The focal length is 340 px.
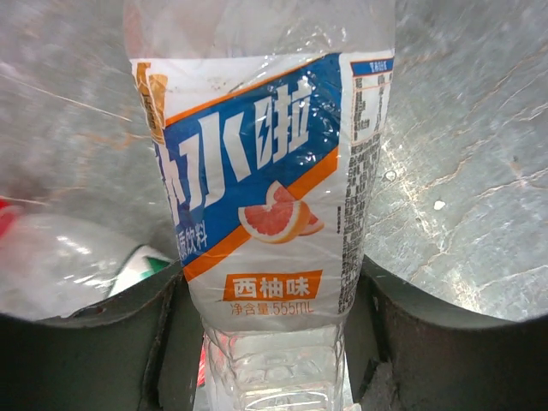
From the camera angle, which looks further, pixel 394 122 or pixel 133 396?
pixel 394 122

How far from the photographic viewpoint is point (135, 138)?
22.0 cm

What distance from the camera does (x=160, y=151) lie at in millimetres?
78

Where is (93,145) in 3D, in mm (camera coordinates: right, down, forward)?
(-124, -41, 223)

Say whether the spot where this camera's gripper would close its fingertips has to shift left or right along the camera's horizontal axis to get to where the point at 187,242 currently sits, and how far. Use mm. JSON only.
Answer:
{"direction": "left", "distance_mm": 21}

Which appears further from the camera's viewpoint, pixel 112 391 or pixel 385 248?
pixel 385 248

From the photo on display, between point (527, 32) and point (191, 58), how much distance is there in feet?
0.717

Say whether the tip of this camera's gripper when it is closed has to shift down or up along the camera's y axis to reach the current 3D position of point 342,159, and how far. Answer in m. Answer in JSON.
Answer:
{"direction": "up", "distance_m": 0.030}

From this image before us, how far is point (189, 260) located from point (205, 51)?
5.1cm

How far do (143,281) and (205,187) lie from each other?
0.136 ft

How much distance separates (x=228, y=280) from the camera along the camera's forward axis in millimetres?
88

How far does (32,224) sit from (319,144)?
0.707 ft

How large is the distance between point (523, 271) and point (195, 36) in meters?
0.275

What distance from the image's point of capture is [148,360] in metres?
0.074

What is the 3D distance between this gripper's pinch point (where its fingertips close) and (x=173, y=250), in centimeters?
12.3

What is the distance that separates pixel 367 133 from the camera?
0.248 ft

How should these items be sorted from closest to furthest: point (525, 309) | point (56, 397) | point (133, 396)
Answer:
point (56, 397), point (133, 396), point (525, 309)

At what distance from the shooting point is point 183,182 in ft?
0.256

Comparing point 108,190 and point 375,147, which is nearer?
point 375,147

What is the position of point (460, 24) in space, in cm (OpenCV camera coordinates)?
(10.7, -10.7, 19.5)

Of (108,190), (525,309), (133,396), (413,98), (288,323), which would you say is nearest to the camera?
(133,396)

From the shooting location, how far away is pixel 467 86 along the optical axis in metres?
0.206

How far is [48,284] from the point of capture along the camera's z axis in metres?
0.206

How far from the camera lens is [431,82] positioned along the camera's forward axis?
0.205 m

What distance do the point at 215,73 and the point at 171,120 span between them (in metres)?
0.014

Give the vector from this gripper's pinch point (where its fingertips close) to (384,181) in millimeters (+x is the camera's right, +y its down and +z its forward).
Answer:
(72, -37, 76)

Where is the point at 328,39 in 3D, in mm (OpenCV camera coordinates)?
(10, -34, 68)
